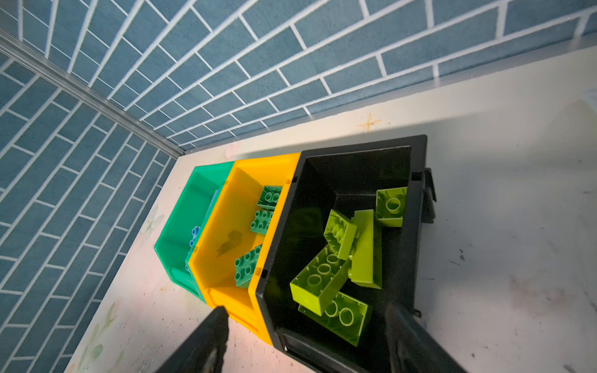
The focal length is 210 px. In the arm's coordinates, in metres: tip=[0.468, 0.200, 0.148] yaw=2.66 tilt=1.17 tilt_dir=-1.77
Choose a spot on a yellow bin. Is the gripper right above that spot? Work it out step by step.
Yellow bin: at (229, 240)
Where the gripper would land: (383, 334)
Offset right in the picture ≈ -0.172 m
Offset up in the picture ≈ 0.107 m
Picture right, in the arm's axes = (cos(yaw), sin(yaw)) = (cos(2.66), sin(2.66)) = (-0.886, 0.463)
Picture up, in the arm's axes = (-sin(yaw), cos(yaw)) = (-0.463, -0.886)
Move = offset right · picture right + offset up · picture up = -0.172 · (-0.886, 0.463) + 0.107 · (-0.463, -0.886) = (0.103, -0.174) m
Target = tip + move = (0.468, 0.200) + (0.103, -0.174) = (0.571, 0.026) m
Length of the move = √(0.103² + (-0.174)²) = 0.202 m
Lined up (within 0.02 m)? 0.202 ≥ 0.02, so no
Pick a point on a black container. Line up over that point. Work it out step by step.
Black container: at (339, 177)
Where the gripper would land: (383, 334)
Offset right in the picture ≈ -0.007 m
Offset up in the picture ≈ 0.140 m
Picture right, in the arm's axes = (cos(yaw), sin(yaw)) = (cos(2.66), sin(2.66)) = (-0.886, 0.463)
Picture up, in the arm's axes = (-sin(yaw), cos(yaw)) = (-0.463, -0.886)
Move = offset right · picture right + offset up · picture up = -0.007 · (-0.886, 0.463) + 0.140 · (-0.463, -0.886) = (-0.059, -0.127) m
Target = tip + move = (0.468, 0.200) + (-0.059, -0.127) = (0.409, 0.073) m
Length of the move = √((-0.059)² + (-0.127)²) = 0.140 m
Lined up before moving (within 0.02 m)? 0.140 ≥ 0.02, so no
